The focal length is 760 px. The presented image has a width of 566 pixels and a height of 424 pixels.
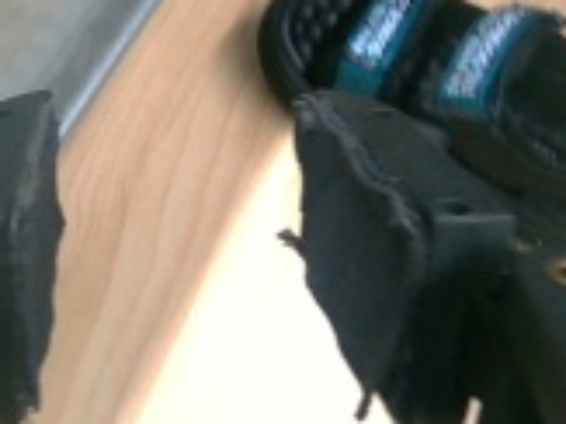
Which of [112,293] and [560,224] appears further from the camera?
[560,224]

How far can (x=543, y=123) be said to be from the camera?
14.14 inches

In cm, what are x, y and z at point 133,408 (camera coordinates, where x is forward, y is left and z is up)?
(30.6, 6.1, -8.0)

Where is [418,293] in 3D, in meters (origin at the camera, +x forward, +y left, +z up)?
(0.086, -0.014, -0.009)

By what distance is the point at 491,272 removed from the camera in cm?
8.7

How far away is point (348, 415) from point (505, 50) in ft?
0.524

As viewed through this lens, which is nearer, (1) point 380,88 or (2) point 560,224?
(1) point 380,88

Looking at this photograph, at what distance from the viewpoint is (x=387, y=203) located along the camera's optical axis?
0.295ft

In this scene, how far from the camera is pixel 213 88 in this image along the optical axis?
365mm

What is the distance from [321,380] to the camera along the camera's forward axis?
33.3 cm

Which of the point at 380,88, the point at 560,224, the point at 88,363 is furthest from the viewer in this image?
the point at 560,224

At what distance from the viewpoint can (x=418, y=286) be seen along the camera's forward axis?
0.281 feet

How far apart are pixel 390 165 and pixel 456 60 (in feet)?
0.745

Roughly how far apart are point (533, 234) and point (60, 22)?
0.236 meters

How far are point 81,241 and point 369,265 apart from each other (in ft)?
0.809

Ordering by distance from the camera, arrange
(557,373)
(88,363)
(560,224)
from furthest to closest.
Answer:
(560,224) → (88,363) → (557,373)

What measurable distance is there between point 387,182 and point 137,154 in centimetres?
26.3

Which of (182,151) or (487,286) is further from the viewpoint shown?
(182,151)

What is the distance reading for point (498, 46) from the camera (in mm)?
306

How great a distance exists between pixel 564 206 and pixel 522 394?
291 mm

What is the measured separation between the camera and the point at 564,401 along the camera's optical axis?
0.229 feet

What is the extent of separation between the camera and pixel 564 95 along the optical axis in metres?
0.354

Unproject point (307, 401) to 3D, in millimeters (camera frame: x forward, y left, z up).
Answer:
(329, -8, -79)
